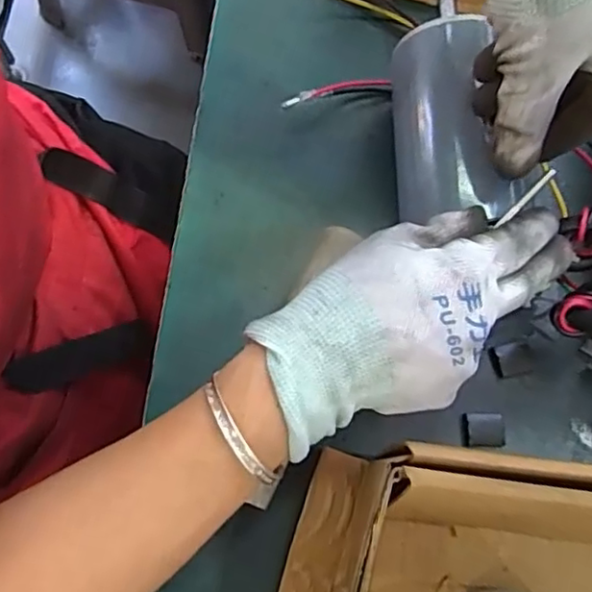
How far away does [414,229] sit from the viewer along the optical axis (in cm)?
29.5

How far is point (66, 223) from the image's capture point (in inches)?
16.06

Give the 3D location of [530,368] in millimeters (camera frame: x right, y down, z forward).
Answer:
(143, 44, 381)

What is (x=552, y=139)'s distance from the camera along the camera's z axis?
0.324m

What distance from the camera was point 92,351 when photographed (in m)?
0.402

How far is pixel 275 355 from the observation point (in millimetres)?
257

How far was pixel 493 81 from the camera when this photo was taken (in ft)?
1.057

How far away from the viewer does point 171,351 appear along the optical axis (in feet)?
1.210

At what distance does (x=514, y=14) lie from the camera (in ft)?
0.825

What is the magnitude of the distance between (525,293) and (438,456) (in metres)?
0.089

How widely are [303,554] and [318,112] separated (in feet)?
0.891

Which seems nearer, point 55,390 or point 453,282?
point 453,282

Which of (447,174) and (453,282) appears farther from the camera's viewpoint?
(447,174)

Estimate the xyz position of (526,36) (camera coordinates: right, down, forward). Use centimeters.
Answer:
(9.3, -10.5, 25.4)

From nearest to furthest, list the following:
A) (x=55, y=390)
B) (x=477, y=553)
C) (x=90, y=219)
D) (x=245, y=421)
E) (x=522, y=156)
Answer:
(x=245, y=421) → (x=522, y=156) → (x=477, y=553) → (x=55, y=390) → (x=90, y=219)

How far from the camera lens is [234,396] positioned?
0.258 metres

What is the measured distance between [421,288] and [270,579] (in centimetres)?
18.4

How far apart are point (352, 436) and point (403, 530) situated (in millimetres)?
57

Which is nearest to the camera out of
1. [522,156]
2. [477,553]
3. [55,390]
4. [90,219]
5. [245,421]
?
[245,421]

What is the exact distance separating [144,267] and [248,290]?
0.366ft

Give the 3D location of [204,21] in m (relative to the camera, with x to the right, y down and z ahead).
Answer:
(-0.156, -0.467, 1.066)

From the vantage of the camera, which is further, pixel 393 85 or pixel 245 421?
pixel 393 85

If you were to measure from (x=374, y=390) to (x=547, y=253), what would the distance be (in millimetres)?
115
